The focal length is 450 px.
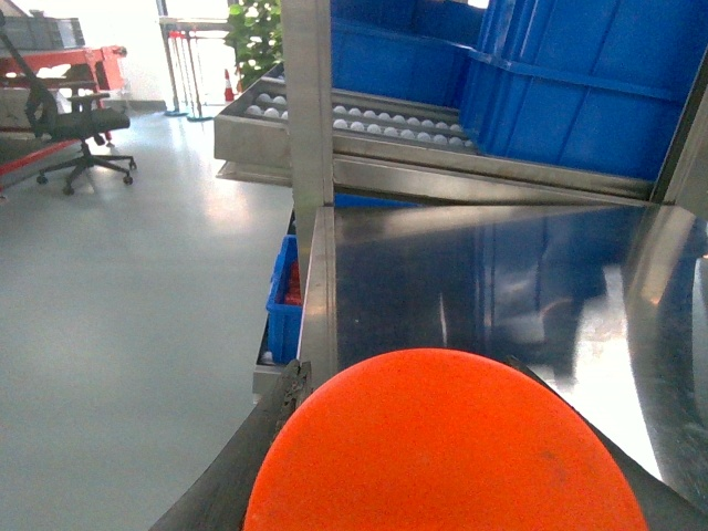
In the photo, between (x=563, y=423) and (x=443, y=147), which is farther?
(x=443, y=147)

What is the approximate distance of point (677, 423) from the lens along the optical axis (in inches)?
13.69

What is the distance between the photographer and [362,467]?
62 millimetres

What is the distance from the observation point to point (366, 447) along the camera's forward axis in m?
0.06

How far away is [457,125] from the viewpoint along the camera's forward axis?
1.12m

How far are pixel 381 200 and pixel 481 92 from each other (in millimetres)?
354

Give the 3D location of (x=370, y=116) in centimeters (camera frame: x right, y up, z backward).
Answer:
(1.6, 37.8, -107.1)

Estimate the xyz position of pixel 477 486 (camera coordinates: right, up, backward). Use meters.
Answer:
(0.016, -0.029, -0.060)

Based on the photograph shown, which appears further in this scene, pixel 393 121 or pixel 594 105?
pixel 393 121

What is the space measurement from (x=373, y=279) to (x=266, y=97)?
0.70 m

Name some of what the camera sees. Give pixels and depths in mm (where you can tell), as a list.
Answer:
- small blue crate (285, 302): 1059 mm
- green plant (256, 33)

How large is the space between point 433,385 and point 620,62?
86.4cm

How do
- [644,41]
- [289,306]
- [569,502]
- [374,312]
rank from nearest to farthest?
[569,502] → [374,312] → [644,41] → [289,306]

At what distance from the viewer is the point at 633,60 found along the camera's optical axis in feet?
2.39

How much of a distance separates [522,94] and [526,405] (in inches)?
31.63

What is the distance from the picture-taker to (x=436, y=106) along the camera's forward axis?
3.805ft

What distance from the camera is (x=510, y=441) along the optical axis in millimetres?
64

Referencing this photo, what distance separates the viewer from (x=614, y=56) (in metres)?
0.73
